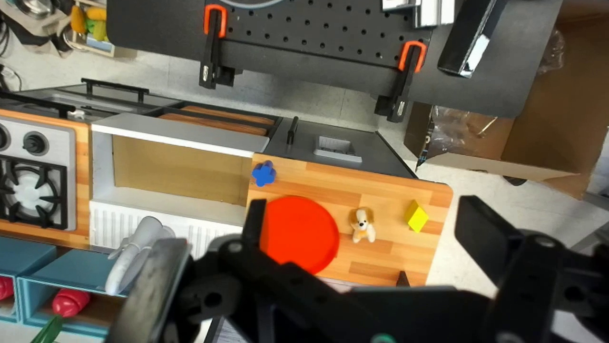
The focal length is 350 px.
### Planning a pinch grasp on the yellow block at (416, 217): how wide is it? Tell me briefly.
About 4.2 centimetres across.

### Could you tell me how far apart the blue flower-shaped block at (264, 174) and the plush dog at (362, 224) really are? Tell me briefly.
Roughly 21.1 centimetres.

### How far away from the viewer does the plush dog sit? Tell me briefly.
Roughly 66.9 centimetres.

